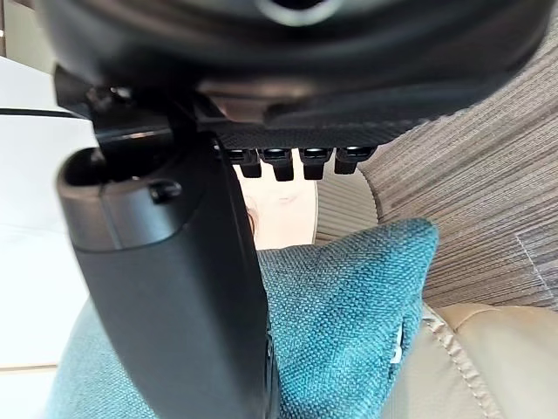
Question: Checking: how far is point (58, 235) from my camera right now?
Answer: 82 centimeters.

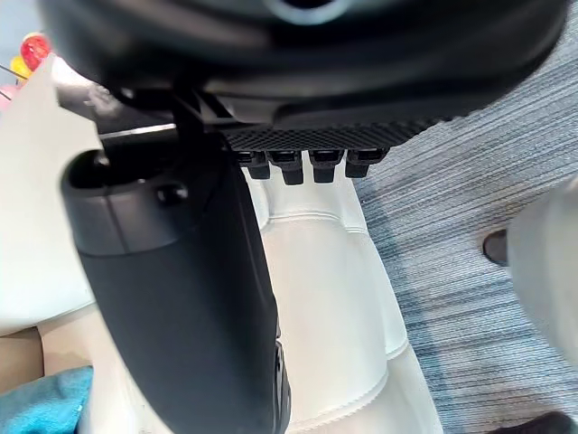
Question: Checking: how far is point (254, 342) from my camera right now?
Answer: 6 centimeters.

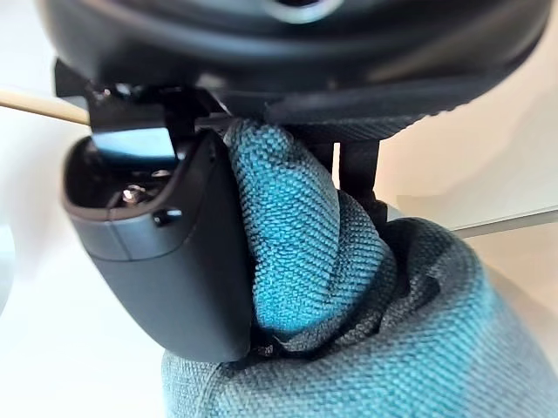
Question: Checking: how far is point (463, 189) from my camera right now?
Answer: 30 centimeters.

